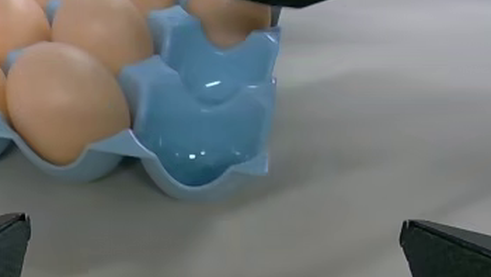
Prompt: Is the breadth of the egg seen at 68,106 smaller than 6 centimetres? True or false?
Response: true

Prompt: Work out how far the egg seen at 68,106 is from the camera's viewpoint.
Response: Depth: 18.1 centimetres.

